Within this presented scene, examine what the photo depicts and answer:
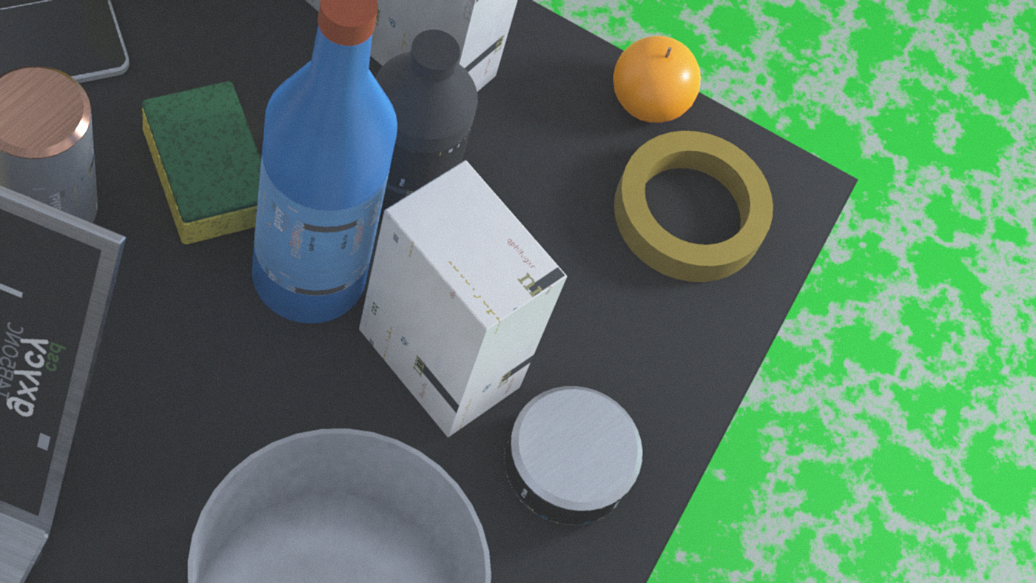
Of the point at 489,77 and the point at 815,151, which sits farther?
the point at 815,151

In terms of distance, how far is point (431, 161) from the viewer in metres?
1.130

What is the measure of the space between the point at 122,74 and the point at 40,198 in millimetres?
164

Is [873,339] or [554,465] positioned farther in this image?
[873,339]

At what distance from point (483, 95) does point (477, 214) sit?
0.252m

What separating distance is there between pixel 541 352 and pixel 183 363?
0.235 m

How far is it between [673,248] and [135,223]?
0.363 meters

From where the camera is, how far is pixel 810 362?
6.449ft

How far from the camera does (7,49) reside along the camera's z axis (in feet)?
3.951

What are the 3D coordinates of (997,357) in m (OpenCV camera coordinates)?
(0.548, 0.076, 2.011)

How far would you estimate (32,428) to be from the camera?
39.96 inches

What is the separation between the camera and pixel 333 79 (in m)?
0.948

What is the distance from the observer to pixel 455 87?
109.8 cm

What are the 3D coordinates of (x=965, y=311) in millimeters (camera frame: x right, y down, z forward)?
(517, 23, 2032)

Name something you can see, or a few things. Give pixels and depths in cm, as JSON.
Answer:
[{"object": "box", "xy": [458, 297], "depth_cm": 100.5}, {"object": "bottle", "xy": [323, 172], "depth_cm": 99.3}]

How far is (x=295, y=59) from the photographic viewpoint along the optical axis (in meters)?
1.251

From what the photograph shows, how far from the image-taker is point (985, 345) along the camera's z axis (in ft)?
6.615

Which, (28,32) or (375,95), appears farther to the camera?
(28,32)
